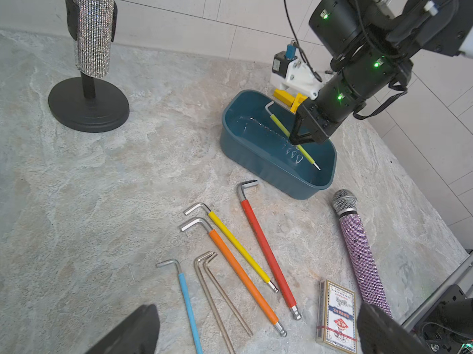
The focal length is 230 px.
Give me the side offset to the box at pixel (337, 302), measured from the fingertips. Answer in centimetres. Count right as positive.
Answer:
12.1
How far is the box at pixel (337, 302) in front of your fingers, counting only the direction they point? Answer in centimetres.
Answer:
17.5
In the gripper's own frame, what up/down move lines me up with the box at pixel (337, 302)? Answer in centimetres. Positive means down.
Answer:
23.2
